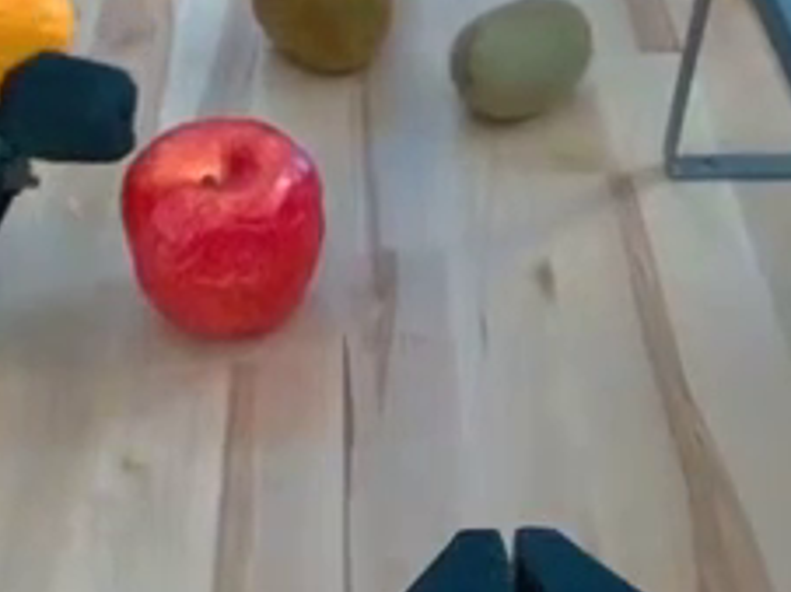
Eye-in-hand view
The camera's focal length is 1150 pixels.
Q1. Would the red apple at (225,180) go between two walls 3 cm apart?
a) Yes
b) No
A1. b

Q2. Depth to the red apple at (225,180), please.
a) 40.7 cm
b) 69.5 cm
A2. a

